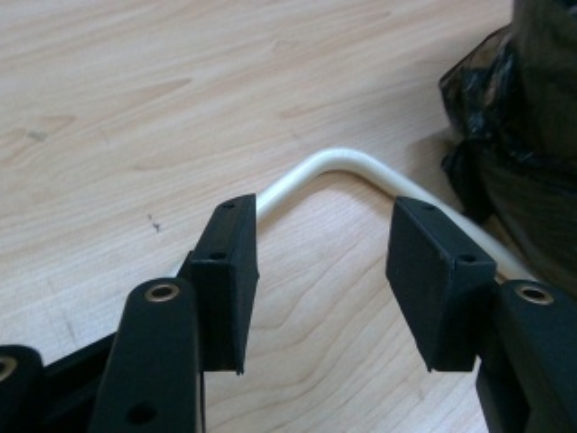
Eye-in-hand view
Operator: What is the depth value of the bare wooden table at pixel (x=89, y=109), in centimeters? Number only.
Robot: 22.5
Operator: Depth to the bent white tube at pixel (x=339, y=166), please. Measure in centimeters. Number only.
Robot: 21.2
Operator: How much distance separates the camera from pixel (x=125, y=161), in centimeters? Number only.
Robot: 20.9
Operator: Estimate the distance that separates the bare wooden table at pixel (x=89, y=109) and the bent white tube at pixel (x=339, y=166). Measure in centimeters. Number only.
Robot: 14.8
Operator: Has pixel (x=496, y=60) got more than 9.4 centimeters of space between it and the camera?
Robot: Yes
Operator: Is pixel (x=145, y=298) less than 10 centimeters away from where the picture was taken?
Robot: Yes
